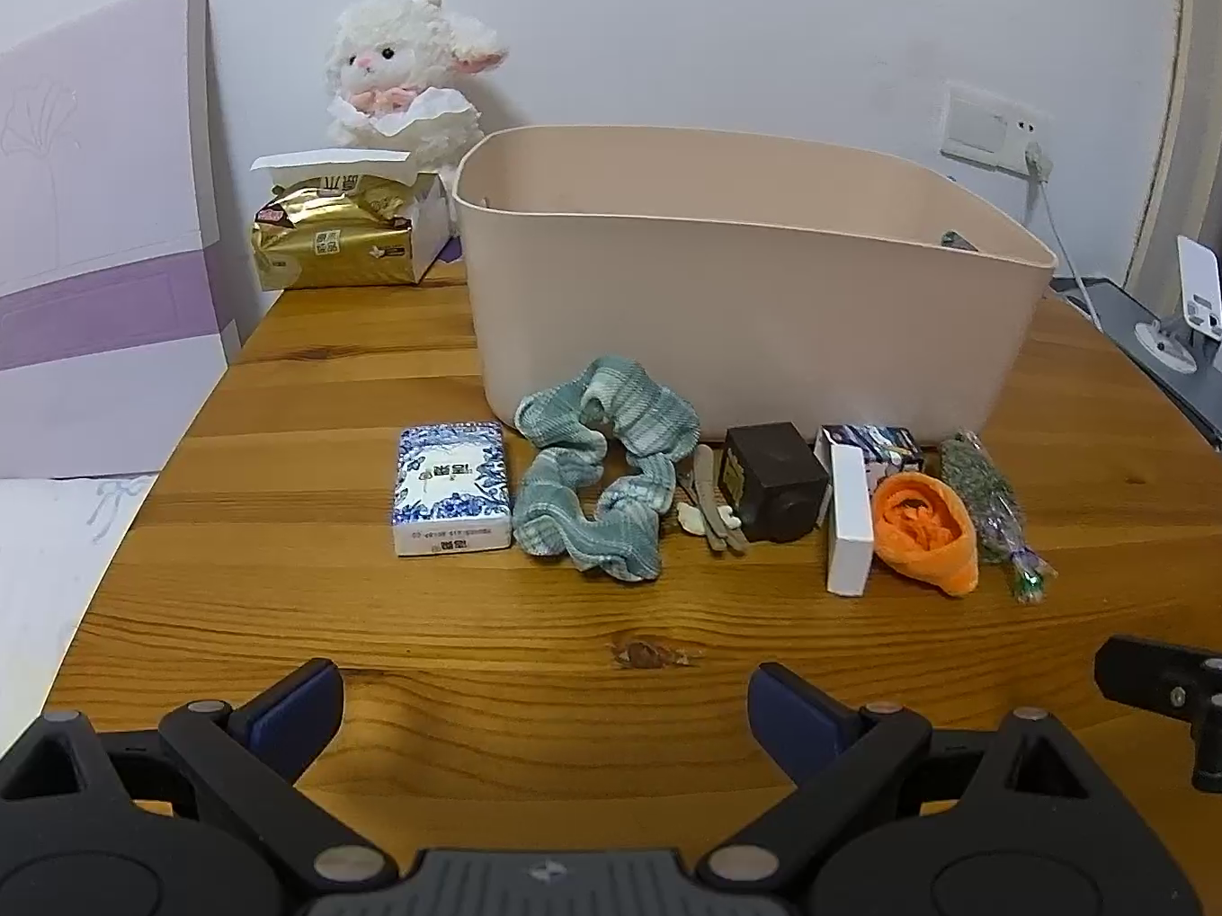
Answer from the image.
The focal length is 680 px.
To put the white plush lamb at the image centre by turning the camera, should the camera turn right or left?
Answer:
left
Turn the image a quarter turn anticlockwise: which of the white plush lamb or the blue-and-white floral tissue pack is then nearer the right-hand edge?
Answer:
the blue-and-white floral tissue pack
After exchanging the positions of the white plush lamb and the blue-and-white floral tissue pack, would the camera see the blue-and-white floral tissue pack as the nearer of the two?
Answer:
no
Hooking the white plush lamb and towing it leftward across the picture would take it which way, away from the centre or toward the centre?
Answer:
away from the centre
